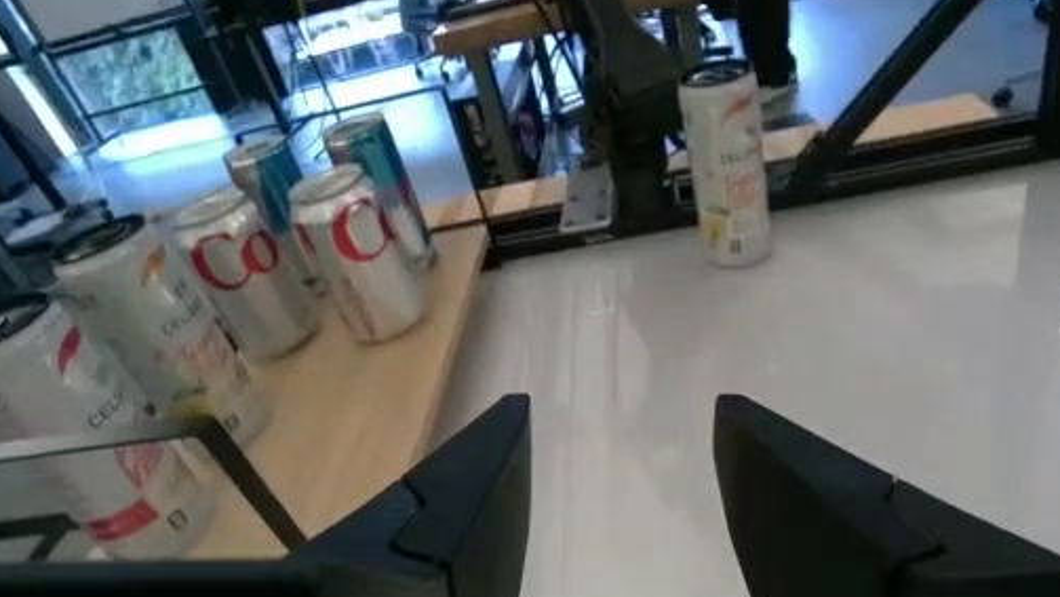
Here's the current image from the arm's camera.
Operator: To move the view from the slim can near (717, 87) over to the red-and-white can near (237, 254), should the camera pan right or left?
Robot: Left
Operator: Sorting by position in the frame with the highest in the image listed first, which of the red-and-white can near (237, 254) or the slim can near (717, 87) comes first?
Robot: The slim can
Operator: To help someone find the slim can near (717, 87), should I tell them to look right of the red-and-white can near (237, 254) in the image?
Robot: Yes
